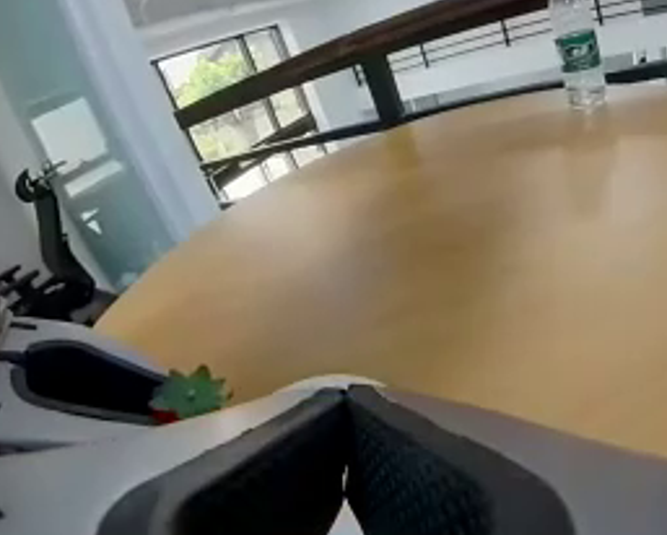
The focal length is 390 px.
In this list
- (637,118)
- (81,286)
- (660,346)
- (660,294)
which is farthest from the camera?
(81,286)

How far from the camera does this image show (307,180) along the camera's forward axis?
29.86 inches

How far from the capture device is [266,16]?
4.972 meters

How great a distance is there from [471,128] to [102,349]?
640mm

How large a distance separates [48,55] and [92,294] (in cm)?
139.4

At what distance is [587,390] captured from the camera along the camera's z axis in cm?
20.7

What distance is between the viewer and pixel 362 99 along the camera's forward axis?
5.427 meters

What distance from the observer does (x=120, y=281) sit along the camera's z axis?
6.064 feet

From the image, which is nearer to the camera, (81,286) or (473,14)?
(473,14)

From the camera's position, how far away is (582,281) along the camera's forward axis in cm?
27.2

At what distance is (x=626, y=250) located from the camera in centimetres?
27.1

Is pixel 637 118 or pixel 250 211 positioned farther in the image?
pixel 250 211

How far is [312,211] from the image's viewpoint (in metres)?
0.607

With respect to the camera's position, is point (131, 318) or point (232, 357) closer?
point (232, 357)

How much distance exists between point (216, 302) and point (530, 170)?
1.385 ft

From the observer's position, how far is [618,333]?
0.224 metres

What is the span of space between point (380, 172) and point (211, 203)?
86.2 cm

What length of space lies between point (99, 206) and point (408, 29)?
1.394 meters

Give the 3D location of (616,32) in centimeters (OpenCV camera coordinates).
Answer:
(374.2, -292.2, 377.3)

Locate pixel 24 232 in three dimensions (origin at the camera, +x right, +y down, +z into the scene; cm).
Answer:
(-254.9, -18.3, 279.0)

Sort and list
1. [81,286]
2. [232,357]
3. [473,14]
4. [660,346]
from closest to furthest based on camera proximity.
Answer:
[660,346], [232,357], [473,14], [81,286]

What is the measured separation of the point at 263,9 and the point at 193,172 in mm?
4801

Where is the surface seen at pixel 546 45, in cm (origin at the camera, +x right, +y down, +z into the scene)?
(292.5, -292.6, 430.6)
